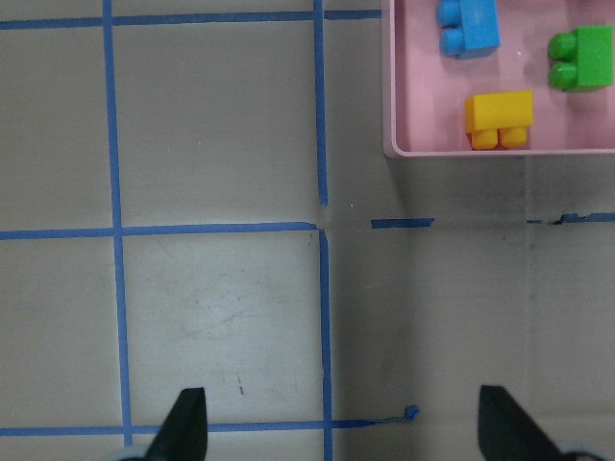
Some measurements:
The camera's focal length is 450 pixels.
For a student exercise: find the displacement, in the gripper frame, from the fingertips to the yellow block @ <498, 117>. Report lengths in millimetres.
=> Right 186 millimetres, up 143 millimetres, forward 335 millimetres.
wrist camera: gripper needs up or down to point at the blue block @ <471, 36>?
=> Up.
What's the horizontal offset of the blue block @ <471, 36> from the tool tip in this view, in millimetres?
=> Right 155 millimetres.
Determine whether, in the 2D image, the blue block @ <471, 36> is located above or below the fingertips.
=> Above.
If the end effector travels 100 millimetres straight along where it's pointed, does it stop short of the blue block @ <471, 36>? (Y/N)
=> Y.
